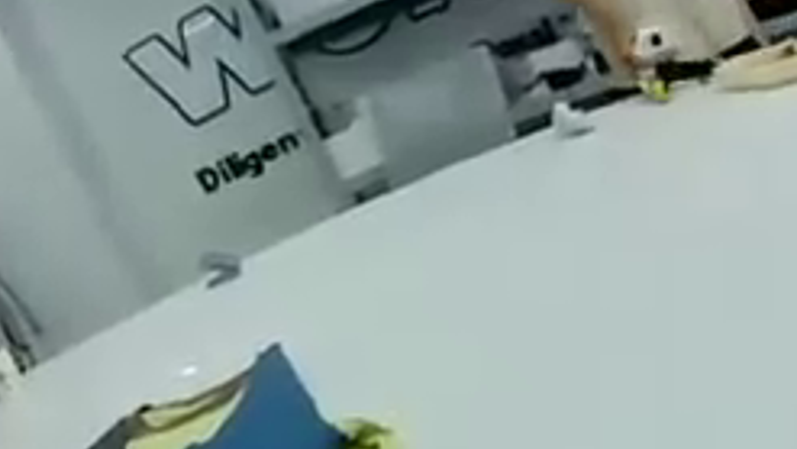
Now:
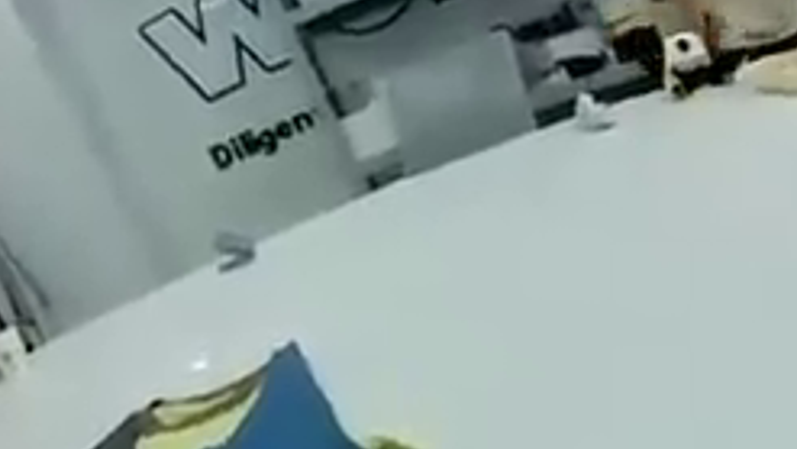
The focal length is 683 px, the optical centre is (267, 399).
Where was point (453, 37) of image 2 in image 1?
[434, 53]
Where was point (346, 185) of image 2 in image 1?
[331, 202]
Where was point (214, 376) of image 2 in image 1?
[201, 380]
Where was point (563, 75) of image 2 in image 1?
[544, 88]
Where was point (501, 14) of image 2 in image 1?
[481, 30]
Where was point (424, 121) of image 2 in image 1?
[407, 137]
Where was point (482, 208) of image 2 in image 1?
[460, 214]
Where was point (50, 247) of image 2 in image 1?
[39, 273]
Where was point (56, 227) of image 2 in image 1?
[45, 253]
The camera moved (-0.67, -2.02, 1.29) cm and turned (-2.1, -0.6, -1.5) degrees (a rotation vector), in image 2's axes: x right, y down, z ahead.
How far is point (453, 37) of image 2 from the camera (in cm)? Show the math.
In image 1: (434, 53)
Lens distortion: too large to triangulate
Depth by eye ≈ 242.0 cm
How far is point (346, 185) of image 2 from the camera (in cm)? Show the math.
In image 1: (331, 202)
Lens distortion: too large to triangulate
Depth by eye ≈ 277.4 cm
